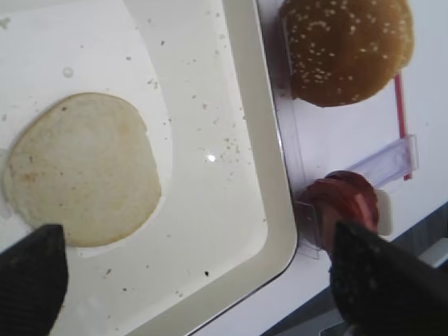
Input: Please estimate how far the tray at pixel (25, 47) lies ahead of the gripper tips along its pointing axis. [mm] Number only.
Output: 117
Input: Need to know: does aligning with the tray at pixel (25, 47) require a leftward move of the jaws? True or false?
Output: true
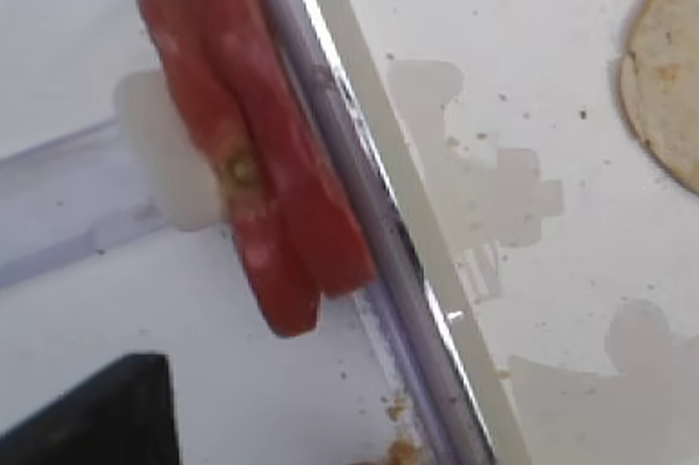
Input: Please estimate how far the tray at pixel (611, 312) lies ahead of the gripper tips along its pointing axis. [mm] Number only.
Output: 141
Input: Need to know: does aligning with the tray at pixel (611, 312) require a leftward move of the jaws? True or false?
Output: false
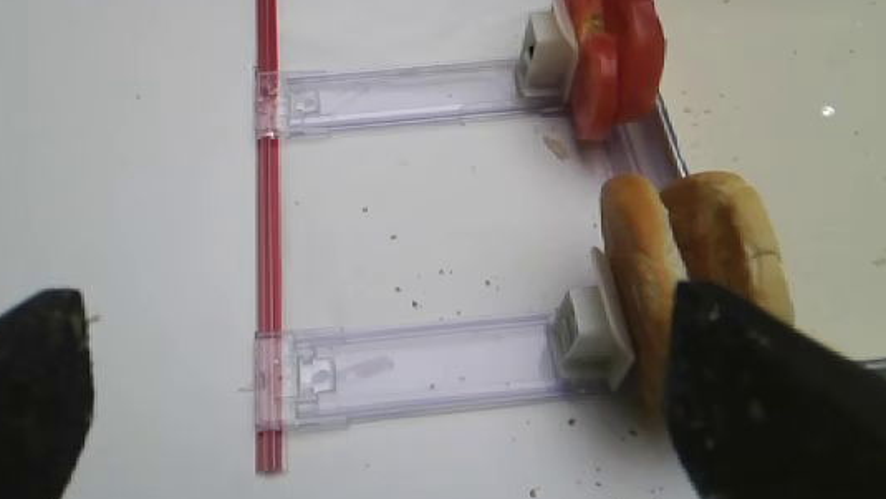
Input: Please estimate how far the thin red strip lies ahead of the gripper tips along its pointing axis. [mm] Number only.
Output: 208
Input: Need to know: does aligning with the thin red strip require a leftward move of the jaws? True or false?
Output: true
